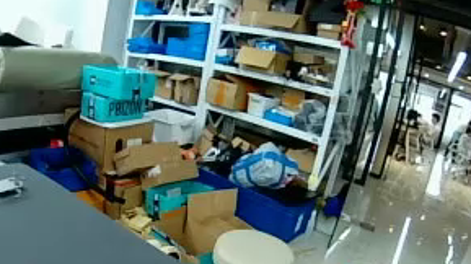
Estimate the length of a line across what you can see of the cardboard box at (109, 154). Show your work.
Actual size: about 26.0 cm
Opposite edges: (109, 170), (111, 128)
Size in the image = sqrt((111 - 109)^2 + (170 - 128)^2) = 42 px
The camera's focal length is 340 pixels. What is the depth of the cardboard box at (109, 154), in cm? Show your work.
Distance from the camera = focal length * actual size / size in the image = 340 * 26.0 / 42 = 210.5 cm
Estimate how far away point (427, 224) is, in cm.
315.4
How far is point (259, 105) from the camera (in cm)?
271.9
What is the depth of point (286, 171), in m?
2.400
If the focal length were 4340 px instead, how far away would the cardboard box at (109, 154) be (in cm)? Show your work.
Distance from the camera = focal length * actual size / size in the image = 4340 * 26.0 / 42 = 2686.7 cm
